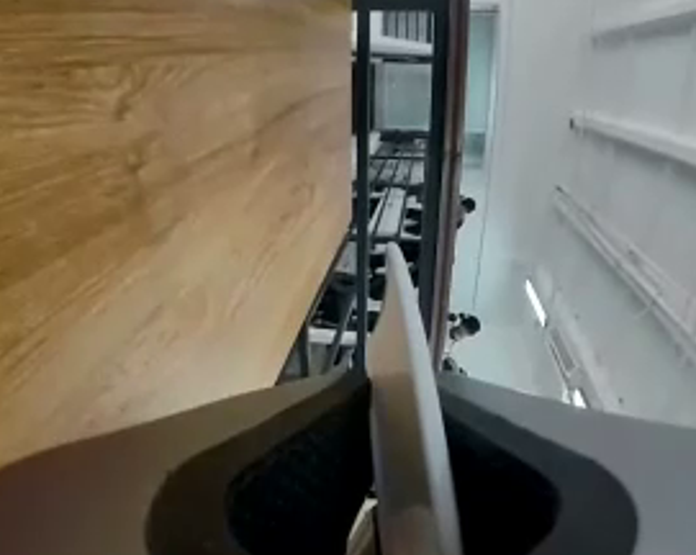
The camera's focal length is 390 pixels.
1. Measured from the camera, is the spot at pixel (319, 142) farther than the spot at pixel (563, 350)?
no
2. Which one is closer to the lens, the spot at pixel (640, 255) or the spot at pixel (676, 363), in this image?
the spot at pixel (676, 363)
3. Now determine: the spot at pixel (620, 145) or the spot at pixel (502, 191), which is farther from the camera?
the spot at pixel (502, 191)
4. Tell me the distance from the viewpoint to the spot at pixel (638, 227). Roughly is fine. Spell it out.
three hundred forty-one centimetres
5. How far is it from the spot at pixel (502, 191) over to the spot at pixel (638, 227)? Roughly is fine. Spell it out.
two hundred thirteen centimetres
